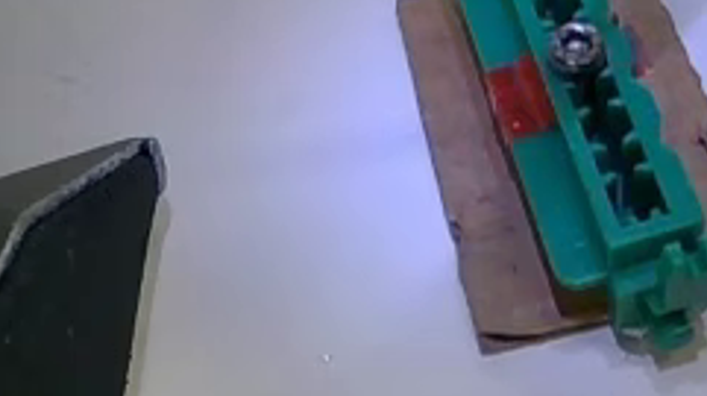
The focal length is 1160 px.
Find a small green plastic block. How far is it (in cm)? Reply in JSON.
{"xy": [614, 203], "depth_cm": 10.2}
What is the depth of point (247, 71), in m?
0.125
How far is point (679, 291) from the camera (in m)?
0.099
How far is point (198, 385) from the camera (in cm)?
10.5
